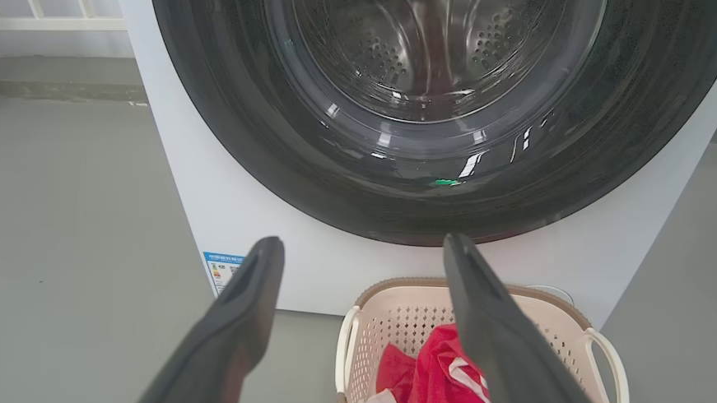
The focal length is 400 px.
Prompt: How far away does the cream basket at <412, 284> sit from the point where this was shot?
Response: 21.7 inches from the camera.

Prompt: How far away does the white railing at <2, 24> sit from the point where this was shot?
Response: 59.1 inches from the camera.

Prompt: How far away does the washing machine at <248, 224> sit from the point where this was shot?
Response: 21.9 inches from the camera.

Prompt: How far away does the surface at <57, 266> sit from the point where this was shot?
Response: 31.0 inches from the camera.

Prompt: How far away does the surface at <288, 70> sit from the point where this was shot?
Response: 17.2 inches from the camera.

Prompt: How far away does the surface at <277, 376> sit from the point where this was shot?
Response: 23.4 inches from the camera.

